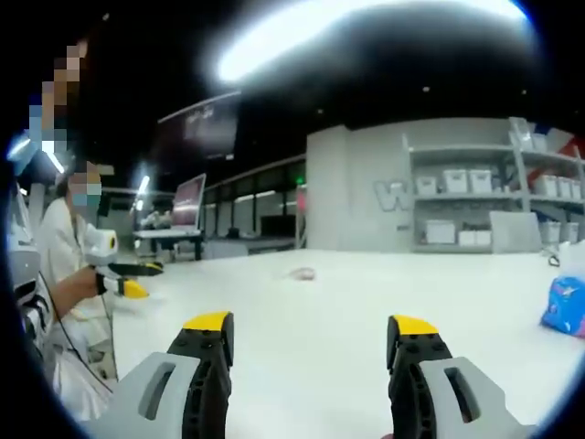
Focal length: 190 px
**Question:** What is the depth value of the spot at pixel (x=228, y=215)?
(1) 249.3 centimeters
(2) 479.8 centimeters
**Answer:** (2) 479.8 centimeters

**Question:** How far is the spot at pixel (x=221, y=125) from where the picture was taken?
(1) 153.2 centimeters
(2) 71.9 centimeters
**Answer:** (2) 71.9 centimeters

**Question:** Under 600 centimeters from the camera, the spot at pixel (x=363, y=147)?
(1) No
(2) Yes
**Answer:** (2) Yes

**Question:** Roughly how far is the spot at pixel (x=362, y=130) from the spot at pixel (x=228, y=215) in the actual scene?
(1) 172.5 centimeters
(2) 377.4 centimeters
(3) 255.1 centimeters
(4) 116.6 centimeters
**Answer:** (2) 377.4 centimeters

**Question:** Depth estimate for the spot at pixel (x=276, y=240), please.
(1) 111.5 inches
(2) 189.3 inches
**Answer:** (1) 111.5 inches

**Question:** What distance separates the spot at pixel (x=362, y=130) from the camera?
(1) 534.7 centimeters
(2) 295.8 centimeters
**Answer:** (2) 295.8 centimeters

